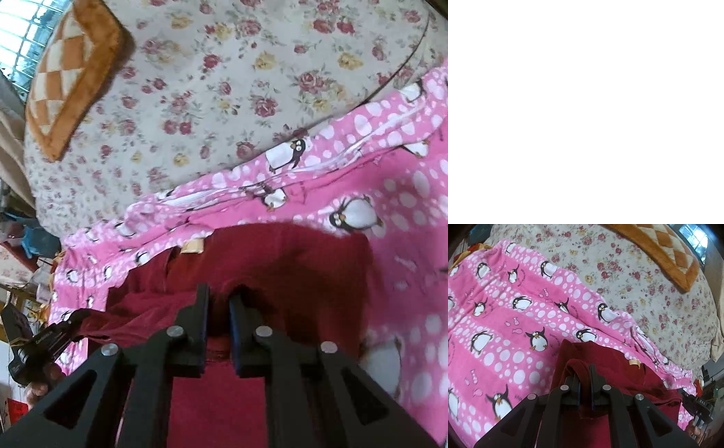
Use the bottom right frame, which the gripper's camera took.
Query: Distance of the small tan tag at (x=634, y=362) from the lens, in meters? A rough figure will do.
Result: 0.27 m
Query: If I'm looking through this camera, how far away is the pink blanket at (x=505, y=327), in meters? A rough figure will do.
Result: 0.16 m
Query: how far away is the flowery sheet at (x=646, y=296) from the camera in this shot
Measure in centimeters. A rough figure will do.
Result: 28 cm
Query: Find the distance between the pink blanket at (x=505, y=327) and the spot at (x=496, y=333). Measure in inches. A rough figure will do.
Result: 1 in
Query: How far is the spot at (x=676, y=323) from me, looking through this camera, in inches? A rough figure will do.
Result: 12 in
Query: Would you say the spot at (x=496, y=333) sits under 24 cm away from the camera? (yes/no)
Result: Yes
